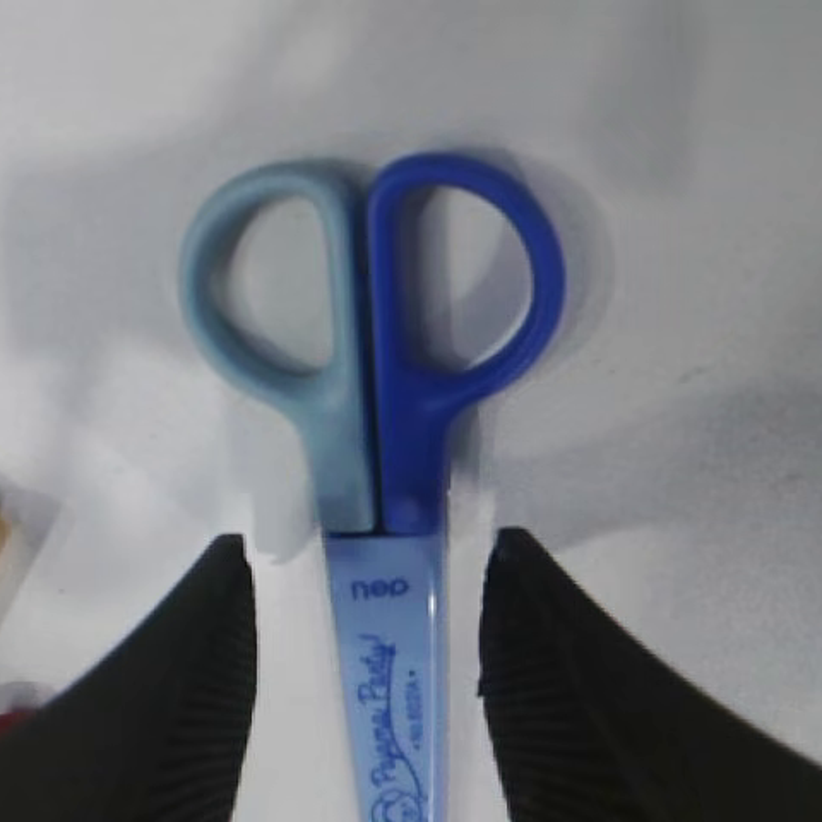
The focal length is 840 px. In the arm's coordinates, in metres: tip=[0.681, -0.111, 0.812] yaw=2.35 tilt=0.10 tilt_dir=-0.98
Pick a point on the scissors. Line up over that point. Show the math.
Scissors: at (377, 394)
Spot straight below the gripper: (364, 540)
Offset right in the picture ≈ 0.001 m
Offset up in the picture ≈ 0.023 m
Picture right, in the arm's axes = (cos(yaw), sin(yaw)) = (cos(2.35), sin(2.35)) = (-0.703, 0.711)
Picture up, in the arm's axes = (-sin(yaw), cos(yaw)) = (-0.711, -0.703)
Move = offset right × picture right + offset up × picture up = 0.001 × (-0.703, 0.711) + 0.023 × (-0.711, -0.703) = (-0.017, -0.015) m
New position = tip + move = (0.681, -0.111) + (-0.017, -0.015) = (0.664, -0.126) m
Distance to move = √((-0.017)² + (-0.015)²) = 0.023 m
Lined up to begin with (within 0.02 m)? 0.023 ≥ 0.02, so no
